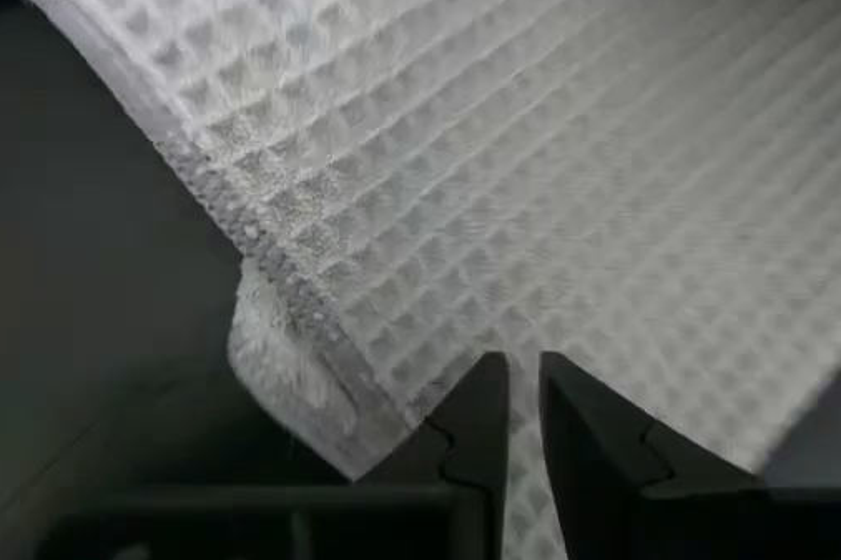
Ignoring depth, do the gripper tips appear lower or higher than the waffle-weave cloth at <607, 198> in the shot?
In the shot, the gripper tips appear lower than the waffle-weave cloth at <607, 198>.

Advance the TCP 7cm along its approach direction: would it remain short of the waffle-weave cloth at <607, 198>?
No.

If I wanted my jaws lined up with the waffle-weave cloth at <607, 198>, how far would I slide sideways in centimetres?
Just about 2.0cm to the right.

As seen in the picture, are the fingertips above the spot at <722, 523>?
Yes.

